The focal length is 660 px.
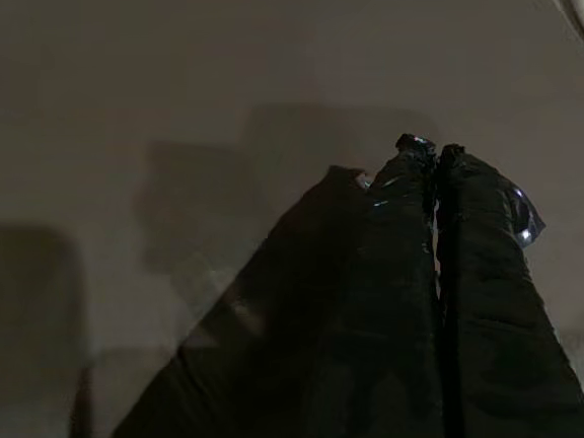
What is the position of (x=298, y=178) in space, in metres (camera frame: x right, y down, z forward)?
(0.002, -0.010, 0.164)

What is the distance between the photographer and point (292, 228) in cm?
15.9

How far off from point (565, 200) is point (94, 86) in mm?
123

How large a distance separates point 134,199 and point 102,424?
0.05 m

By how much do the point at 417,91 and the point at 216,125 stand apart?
54mm

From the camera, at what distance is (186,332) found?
0.488 ft

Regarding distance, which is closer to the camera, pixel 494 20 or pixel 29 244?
pixel 29 244

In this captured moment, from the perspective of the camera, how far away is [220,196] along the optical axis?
16.1 cm

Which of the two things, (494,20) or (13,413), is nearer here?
(13,413)

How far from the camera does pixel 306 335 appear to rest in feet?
0.49

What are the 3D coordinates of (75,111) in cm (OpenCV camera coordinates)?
(-5.1, -2.6, 16.6)

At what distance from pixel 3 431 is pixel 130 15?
0.335 feet

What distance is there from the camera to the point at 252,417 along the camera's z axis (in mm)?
142

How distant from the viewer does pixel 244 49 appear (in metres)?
0.17

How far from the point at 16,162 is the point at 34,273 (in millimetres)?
27

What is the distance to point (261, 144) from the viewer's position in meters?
0.17

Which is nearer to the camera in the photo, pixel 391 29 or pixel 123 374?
pixel 123 374

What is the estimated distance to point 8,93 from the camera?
0.17 meters

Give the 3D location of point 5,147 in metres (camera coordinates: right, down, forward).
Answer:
(-0.065, -0.016, 0.161)

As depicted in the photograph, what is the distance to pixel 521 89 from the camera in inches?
7.10
